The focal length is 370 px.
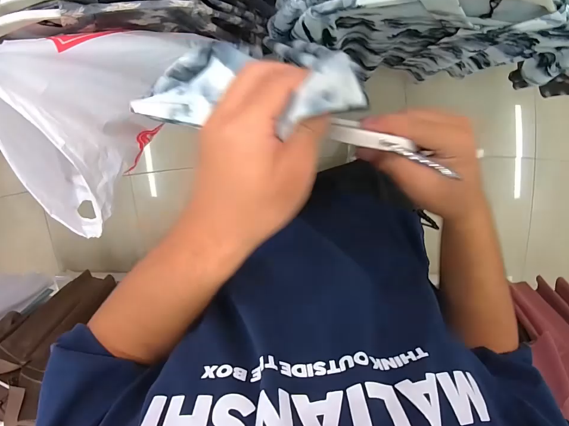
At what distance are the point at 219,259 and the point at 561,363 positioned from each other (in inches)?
34.75

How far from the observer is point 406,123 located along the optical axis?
276mm

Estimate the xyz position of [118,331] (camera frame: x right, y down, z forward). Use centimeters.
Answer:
(-14.3, 10.1, 28.5)

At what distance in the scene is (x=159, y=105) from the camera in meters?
0.329

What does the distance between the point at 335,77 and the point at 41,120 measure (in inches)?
11.99

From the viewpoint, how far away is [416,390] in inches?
8.05

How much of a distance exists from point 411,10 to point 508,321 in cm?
35.5

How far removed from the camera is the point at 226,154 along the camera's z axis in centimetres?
21.7

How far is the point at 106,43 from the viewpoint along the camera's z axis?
0.390 metres

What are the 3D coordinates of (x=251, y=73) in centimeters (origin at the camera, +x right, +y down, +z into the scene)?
(-2.0, -9.0, 22.5)

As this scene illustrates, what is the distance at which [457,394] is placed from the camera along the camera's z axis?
0.207m

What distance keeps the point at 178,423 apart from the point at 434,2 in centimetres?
43.0

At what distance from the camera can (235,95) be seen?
0.733 feet

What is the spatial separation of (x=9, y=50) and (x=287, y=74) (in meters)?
0.297

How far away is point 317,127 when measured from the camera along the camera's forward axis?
0.231 meters

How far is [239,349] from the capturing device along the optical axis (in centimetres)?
24.3

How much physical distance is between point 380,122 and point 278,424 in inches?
8.94

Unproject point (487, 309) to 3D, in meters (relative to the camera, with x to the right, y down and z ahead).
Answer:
(0.208, 0.092, 0.323)
